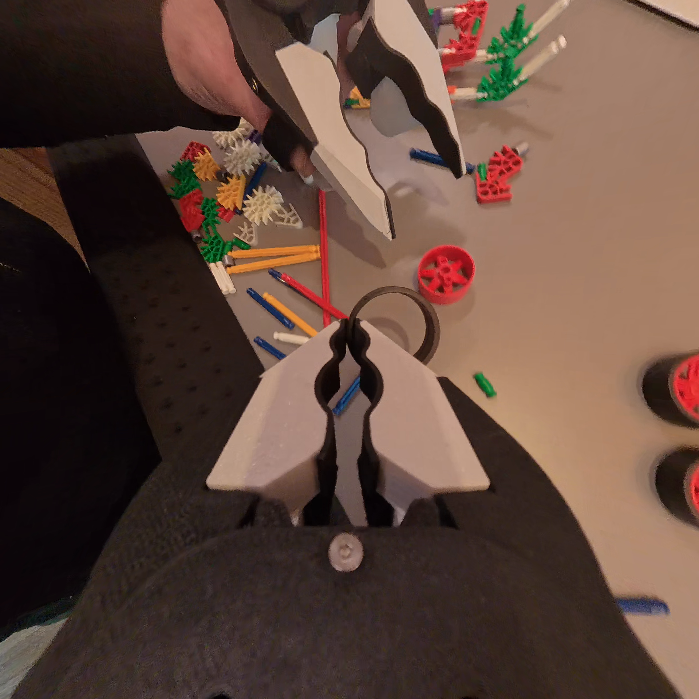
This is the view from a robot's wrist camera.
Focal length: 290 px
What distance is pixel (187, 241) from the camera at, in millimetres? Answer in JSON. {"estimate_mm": 271}
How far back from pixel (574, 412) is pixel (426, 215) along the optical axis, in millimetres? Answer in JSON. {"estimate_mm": 52}
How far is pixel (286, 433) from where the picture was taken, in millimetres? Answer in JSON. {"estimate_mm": 75}
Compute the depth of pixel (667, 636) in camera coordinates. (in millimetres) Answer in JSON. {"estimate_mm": 150}
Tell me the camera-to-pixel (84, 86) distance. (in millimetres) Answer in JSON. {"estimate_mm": 194}
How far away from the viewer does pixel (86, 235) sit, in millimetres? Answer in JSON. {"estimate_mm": 286}
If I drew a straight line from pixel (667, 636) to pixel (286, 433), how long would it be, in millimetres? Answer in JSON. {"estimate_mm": 232}
